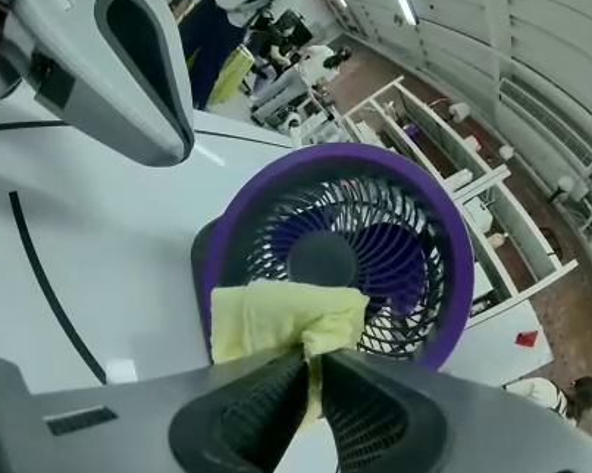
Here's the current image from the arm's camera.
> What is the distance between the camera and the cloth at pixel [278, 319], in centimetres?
around 10.3 centimetres
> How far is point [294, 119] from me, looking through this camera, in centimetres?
around 329.0 centimetres
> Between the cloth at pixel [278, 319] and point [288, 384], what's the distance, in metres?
around 0.030 metres
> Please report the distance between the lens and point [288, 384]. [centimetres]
around 8.6 centimetres
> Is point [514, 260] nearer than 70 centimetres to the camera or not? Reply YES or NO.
NO
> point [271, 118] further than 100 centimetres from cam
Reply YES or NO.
YES
